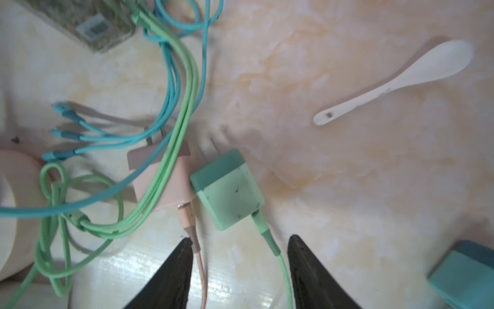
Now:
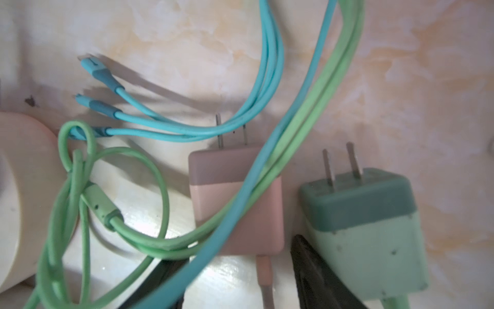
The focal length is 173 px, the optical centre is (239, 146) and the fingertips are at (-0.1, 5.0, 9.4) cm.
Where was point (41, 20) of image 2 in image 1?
[21, 83]
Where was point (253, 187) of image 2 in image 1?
[163, 164]
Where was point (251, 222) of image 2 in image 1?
[169, 188]
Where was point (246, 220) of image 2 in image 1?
[166, 187]
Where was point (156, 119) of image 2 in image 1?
[107, 136]
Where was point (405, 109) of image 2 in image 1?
[263, 106]
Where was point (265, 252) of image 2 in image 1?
[181, 203]
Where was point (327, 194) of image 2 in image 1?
[203, 168]
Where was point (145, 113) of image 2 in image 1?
[101, 134]
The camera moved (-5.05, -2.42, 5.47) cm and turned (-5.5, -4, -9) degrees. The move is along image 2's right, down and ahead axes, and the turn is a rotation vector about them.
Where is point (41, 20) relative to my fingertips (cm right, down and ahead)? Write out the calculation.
Same point in image 1: (21, 83)
Lens distortion: small
Without the rotation = (21, 83) rotated by (5.5, 4, 9) degrees = (53, 37)
Parallax in y = 37 - 20 = 17 px
Pixels from centre = 37 - 146 = -109 px
Depth = (focal length * move down - pixels from centre * move ahead) / parallax = (173 * (-2.42) - (-109) * 5.47) / 17 = (-418.66 - (-596.23)) / 17 = 177.57 / 17 = 10.4 cm
Right of the camera ≈ -12.0 cm
Down from the camera ≈ -7.1 cm
Offset = (right, down, depth) - fingertips = (-12.0, -7.1, 10.4) - (-0.1, 5.0, 9.4) = (-11.9, -12.1, 1.0) cm
Would the fingertips close on that exact spot? no
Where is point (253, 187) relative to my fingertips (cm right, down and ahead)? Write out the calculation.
Same point in image 1: (163, 164)
Lens distortion: small
Without the rotation = (163, 164) rotated by (5.5, 4, 9) degrees = (177, 136)
Parallax in x = 177 - 253 = -76 px
Pixels from centre = 177 - 239 = -62 px
Depth = (focal length * move right - pixels from centre * move ahead) / parallax = (173 * (-5.05) - (-62) * 5.47) / (-76) = (-873.65 - (-339.14)) / (-76) = -534.51 / (-76) = 7.0 cm
Right of the camera ≈ 0.5 cm
Down from the camera ≈ 1.5 cm
Offset = (right, down, depth) - fingertips = (0.5, 1.5, 7.0) - (-0.1, 5.0, 9.4) = (0.6, -3.5, -2.4) cm
Would the fingertips close on that exact spot? no
